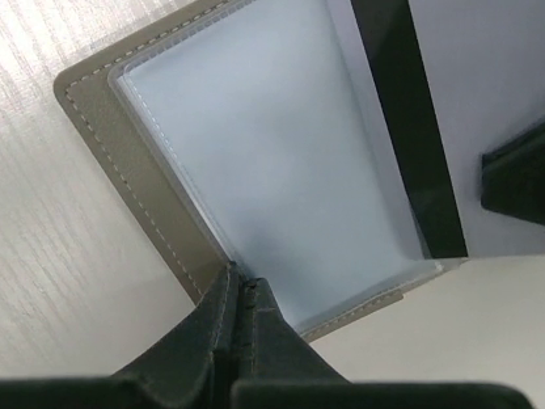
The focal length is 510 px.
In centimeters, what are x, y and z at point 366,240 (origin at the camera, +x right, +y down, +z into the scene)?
(2.8, 1.1, 15.4)

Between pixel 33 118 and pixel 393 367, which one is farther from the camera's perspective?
pixel 393 367

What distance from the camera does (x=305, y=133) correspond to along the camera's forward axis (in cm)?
14.1

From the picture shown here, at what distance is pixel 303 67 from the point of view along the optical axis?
0.135 meters

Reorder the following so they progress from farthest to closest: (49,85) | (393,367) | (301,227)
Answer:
1. (393,367)
2. (301,227)
3. (49,85)

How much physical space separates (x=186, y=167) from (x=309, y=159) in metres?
0.034

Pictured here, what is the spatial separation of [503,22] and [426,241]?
0.206 ft

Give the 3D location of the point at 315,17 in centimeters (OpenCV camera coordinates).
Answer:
(1.1, -4.7, 13.2)

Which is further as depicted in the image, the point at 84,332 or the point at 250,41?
the point at 84,332

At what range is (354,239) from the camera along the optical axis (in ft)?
0.504

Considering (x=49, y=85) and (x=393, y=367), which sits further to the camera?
(x=393, y=367)

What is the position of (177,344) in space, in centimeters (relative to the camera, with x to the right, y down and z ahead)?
(-1.7, 2.5, 9.2)

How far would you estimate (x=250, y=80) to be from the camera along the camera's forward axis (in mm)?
134

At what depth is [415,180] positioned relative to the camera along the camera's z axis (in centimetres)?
14.4

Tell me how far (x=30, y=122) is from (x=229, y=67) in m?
0.053

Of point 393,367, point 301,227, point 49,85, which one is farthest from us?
point 393,367

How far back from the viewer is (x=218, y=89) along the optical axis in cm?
13.4

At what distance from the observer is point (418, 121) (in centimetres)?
13.6

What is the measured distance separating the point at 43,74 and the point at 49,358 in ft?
0.273

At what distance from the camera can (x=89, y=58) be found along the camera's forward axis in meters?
0.128

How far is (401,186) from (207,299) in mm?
65

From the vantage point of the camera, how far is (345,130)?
142 mm
